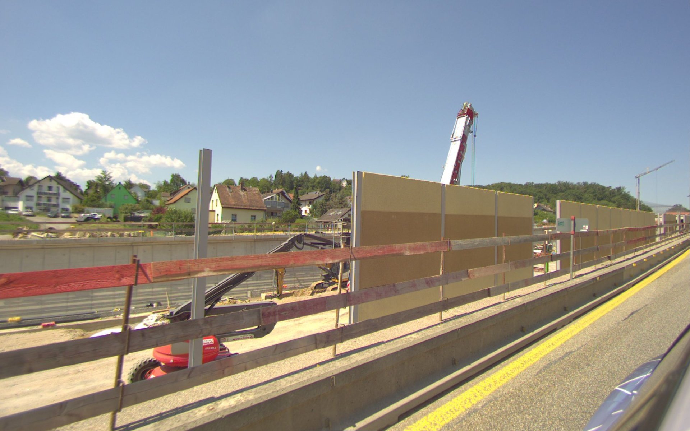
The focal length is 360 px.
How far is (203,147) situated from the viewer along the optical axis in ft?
26.6

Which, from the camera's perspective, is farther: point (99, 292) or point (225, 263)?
point (225, 263)

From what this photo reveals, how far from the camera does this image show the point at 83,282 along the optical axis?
78.2 ft

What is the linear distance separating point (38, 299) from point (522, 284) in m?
29.0

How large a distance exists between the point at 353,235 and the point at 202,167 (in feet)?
17.3

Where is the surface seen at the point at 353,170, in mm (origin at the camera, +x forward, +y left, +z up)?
(11736, -435, 1294)

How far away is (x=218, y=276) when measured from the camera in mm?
29910

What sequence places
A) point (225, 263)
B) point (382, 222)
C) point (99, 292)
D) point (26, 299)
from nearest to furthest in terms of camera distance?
point (382, 222)
point (26, 299)
point (99, 292)
point (225, 263)

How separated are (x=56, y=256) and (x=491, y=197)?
2681 cm

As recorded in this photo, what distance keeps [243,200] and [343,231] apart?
5894 centimetres

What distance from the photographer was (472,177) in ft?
91.7

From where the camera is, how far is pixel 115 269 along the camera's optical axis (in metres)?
25.2

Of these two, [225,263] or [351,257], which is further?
[225,263]

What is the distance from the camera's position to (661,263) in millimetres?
10576

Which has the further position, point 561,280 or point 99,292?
point 99,292

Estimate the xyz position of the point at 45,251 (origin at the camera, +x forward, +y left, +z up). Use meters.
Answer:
(22.88, 18.93, -2.50)

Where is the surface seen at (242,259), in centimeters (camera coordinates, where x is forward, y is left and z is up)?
(3162, 870, -409)

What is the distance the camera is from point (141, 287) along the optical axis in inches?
1023

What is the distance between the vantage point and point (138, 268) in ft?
85.7

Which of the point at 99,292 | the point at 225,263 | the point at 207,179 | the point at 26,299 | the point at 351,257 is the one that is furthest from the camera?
the point at 225,263

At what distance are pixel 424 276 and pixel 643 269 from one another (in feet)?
21.7

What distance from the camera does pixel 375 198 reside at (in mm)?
12123

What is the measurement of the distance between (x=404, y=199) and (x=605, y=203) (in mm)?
29427
